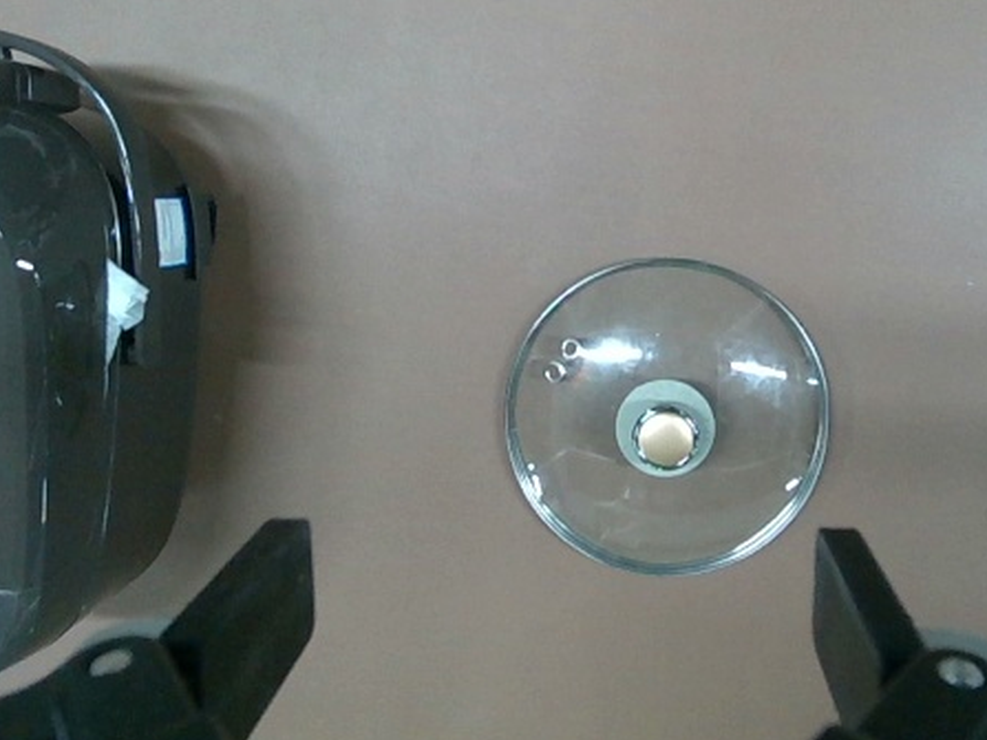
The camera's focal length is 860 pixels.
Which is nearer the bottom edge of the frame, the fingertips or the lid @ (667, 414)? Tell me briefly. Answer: The fingertips are nearer the bottom of the frame than the lid @ (667, 414).
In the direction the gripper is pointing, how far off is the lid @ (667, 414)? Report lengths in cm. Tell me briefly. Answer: Approximately 41 cm.
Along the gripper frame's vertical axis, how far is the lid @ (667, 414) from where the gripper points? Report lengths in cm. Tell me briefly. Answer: You'd move 9 cm down.
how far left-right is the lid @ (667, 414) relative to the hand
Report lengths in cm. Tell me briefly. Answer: 4 cm right, more or less.
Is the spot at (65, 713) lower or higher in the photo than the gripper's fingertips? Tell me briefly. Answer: In the photo, the spot at (65, 713) appears lower than the gripper's fingertips.
